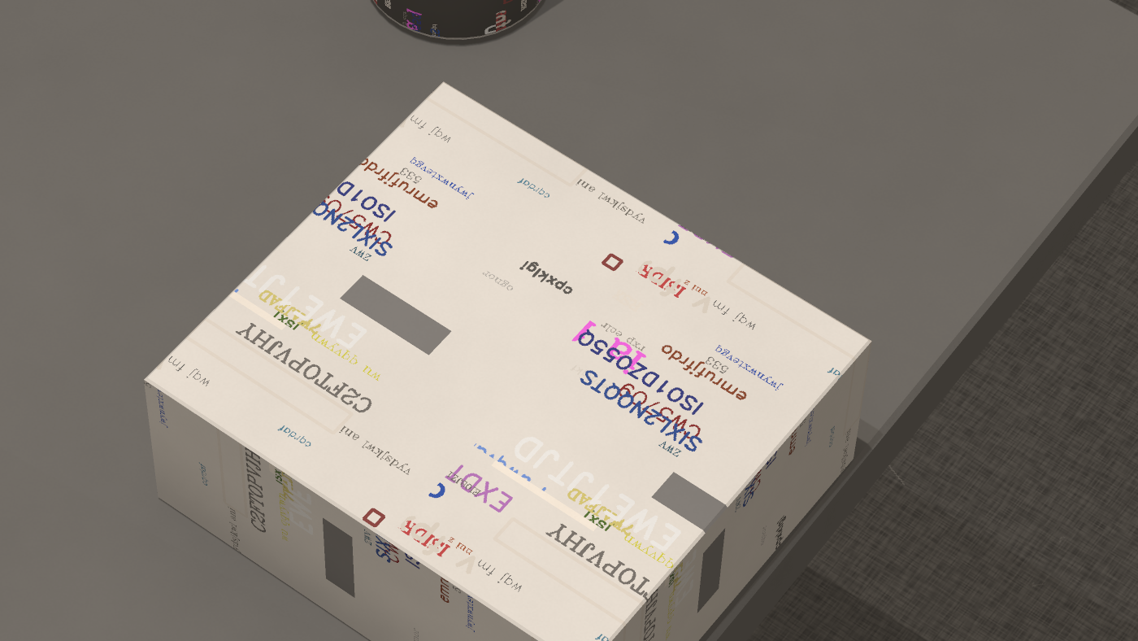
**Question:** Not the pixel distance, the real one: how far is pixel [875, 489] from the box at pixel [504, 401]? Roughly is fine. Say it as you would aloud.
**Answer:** One hundred one centimetres

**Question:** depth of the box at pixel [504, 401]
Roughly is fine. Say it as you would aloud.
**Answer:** One hundred eleven centimetres

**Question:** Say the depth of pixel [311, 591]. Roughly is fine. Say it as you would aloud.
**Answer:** One hundred fourteen centimetres

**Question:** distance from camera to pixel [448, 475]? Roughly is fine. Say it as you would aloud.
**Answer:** One hundred nine centimetres

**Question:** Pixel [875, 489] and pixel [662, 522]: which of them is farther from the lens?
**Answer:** Pixel [875, 489]

